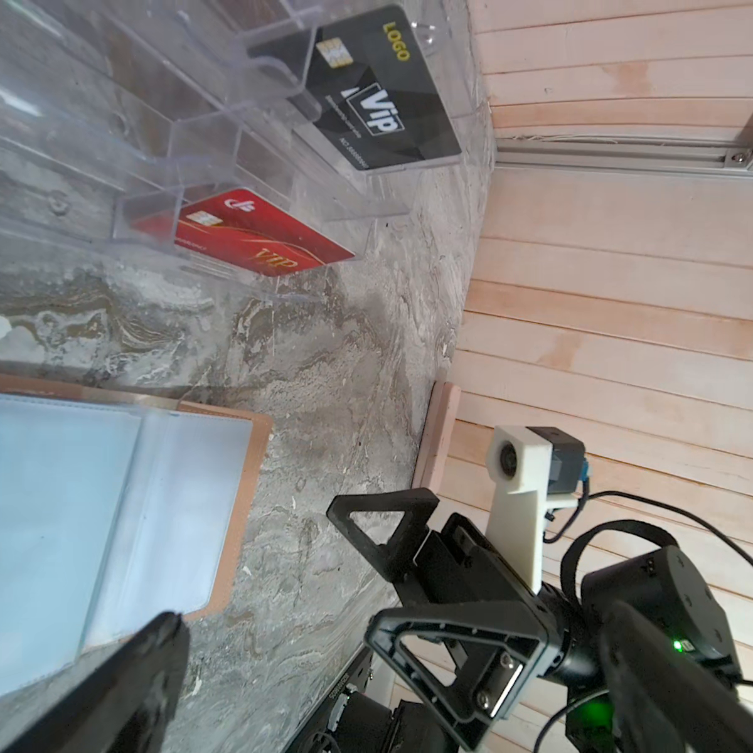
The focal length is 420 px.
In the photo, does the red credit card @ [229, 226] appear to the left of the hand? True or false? True
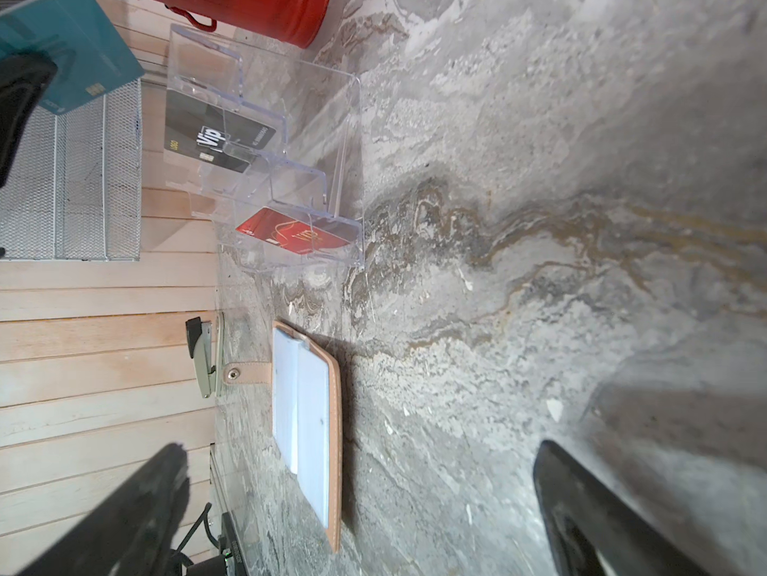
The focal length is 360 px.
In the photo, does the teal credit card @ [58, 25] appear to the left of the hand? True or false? True
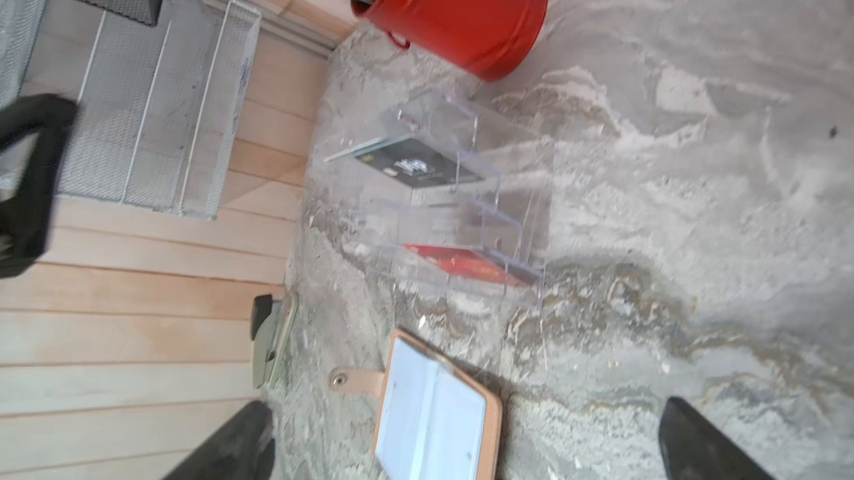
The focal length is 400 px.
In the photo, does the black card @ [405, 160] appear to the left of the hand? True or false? True
